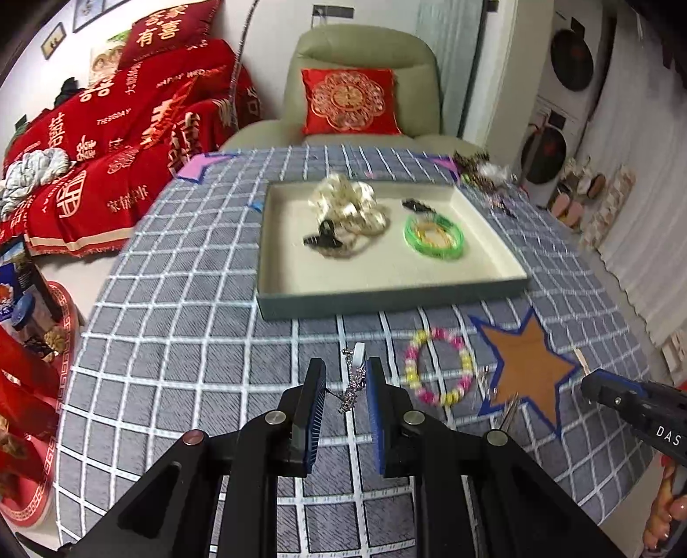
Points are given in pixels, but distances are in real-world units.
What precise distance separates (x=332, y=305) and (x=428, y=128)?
1.285 m

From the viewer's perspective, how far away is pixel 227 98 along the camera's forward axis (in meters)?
0.897

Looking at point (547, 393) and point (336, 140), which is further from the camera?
point (336, 140)

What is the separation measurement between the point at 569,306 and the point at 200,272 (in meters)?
0.472

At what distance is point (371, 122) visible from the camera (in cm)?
99.9

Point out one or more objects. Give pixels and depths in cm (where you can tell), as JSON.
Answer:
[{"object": "cream scrunchie", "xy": [350, 202], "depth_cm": 32.8}, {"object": "silver chain earring", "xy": [353, 382]}, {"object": "grey tray", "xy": [387, 299], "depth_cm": 23.4}, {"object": "green bangle", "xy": [435, 235]}]

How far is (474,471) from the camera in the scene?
0.192ft

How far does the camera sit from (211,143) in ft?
2.688

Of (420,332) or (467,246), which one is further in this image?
(467,246)

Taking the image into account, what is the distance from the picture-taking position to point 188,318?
0.225 meters

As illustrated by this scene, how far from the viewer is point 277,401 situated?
183 millimetres

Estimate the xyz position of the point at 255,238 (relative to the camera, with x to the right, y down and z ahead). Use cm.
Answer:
(-10.6, -5.0, 31.5)

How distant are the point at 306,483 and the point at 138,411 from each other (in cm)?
14.9

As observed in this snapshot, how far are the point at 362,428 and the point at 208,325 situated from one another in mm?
160

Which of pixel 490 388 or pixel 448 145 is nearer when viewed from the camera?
pixel 490 388

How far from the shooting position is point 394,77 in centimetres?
103.2

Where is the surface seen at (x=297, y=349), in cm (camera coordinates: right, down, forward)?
(-3.7, 5.8, 21.4)

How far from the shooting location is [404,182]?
0.385 meters
